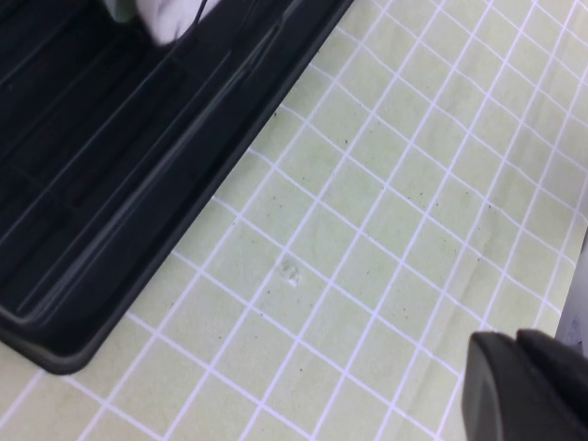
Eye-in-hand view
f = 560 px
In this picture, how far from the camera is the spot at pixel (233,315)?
About 14.6in
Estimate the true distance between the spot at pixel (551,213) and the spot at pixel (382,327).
About 7.9in
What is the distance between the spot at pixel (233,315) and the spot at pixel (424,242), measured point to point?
About 6.4in
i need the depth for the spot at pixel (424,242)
About 17.3in
